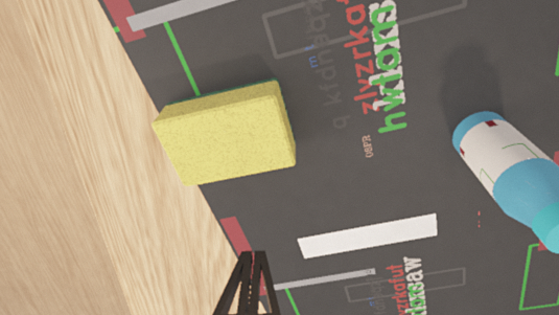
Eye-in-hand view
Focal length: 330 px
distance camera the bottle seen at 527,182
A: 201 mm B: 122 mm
A
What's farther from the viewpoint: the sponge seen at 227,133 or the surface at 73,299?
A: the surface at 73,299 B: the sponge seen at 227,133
A
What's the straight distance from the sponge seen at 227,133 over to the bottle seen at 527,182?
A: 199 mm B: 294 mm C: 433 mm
A
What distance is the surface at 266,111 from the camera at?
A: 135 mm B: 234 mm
B
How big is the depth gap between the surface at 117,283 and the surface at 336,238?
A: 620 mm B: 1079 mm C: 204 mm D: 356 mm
B
